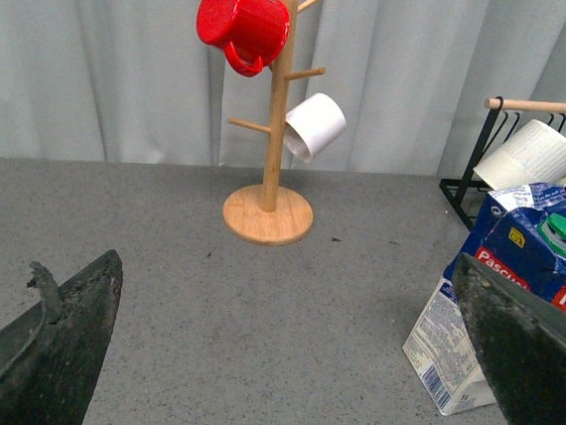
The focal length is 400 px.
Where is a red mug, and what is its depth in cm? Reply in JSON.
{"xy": [244, 23], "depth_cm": 37.4}
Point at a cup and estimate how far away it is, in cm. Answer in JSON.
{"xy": [315, 122], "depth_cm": 49.7}
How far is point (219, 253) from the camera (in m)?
0.51
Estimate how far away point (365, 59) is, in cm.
59.1
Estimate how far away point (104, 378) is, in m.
0.36
